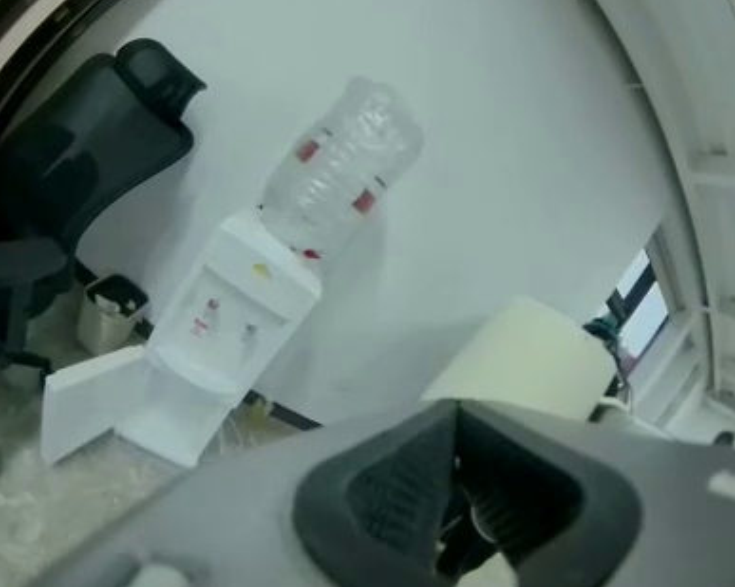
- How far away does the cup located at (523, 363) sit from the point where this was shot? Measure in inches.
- 5.2 in
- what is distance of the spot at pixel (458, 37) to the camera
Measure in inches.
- 33.8 in
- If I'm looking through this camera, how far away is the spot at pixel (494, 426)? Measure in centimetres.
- 8.3 cm
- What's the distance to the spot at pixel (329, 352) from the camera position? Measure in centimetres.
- 129.3 cm
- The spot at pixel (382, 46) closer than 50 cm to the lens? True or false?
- false
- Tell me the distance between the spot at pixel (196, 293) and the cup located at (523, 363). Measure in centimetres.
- 73.8 cm
